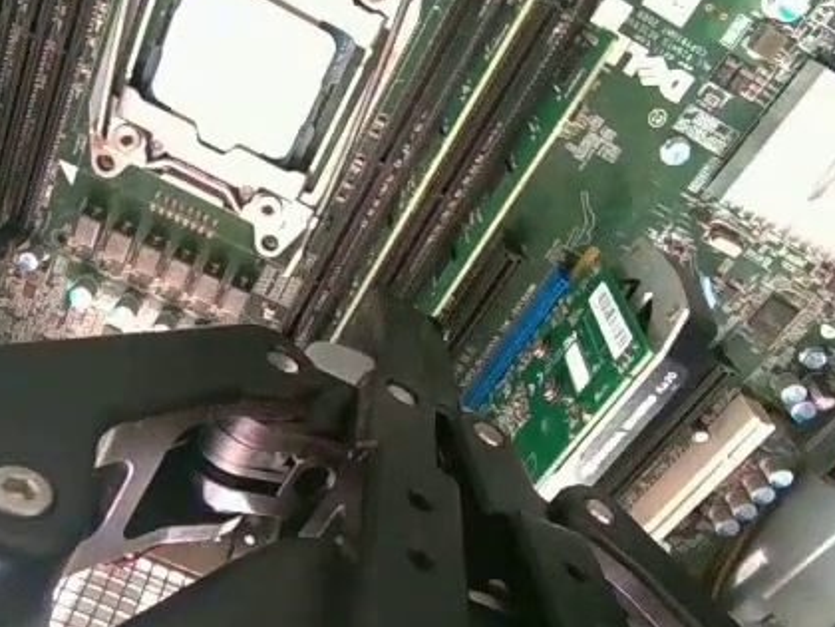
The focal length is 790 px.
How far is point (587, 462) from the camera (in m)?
0.204
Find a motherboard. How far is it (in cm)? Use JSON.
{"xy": [661, 154], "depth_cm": 22.8}
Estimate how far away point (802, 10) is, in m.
0.202
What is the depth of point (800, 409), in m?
0.260
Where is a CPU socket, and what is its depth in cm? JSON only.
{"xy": [251, 60], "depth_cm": 21.7}
